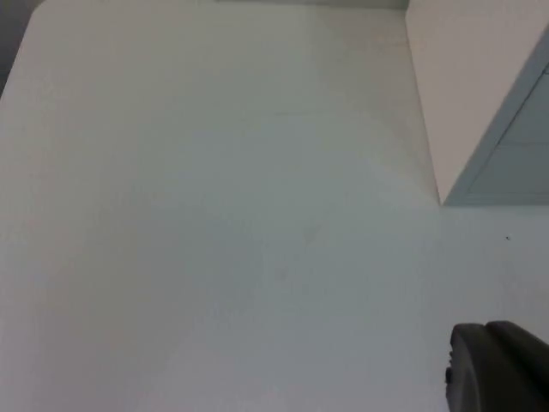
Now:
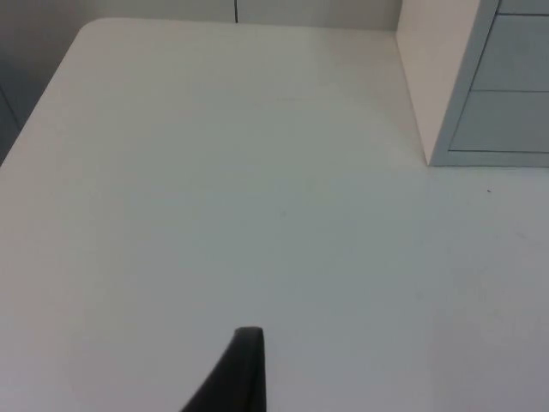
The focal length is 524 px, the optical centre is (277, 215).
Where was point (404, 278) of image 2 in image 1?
[416, 360]
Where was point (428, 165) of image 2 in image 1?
[442, 204]
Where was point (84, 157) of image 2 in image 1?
[51, 205]
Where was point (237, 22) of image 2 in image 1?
[217, 2]
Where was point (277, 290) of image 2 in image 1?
[278, 381]
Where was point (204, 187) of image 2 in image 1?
[191, 243]
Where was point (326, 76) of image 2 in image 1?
[325, 79]
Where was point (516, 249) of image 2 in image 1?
[537, 316]
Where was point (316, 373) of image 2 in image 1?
out of view
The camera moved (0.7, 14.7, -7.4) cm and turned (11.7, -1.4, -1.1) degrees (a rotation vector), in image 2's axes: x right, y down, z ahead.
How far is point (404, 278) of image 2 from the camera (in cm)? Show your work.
In image 1: (416, 360)
Lens distortion: small
Corrected for the turn = (416, 360) rotated by (-11.7, 1.4, 1.1) degrees = (438, 489)
Parallax in y = 489 − 278 = 211 px
Pixels from centre = 489 − 215 = 274 px
Depth = (focal length × move down − pixels from centre × move ahead) / parallax = (524 × 14.7 − 274 × (-7.4)) / 211 = (7702.8 − (-2027.6)) / 211 = 9730.4 / 211 = 46.1 cm
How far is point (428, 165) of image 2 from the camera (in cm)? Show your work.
In image 1: (442, 204)
Lens distortion: small
Corrected for the turn = (442, 204) rotated by (-11.7, 1.4, 1.1) degrees = (458, 316)
Parallax in y = 316 − 165 = 151 px
Pixels from centre = 316 − 215 = 101 px
Depth = (focal length × move down − pixels from centre × move ahead) / parallax = (524 × 14.7 − 101 × (-7.4)) / 151 = (7702.8 − (-747.4)) / 151 = 8450.2 / 151 = 56.0 cm
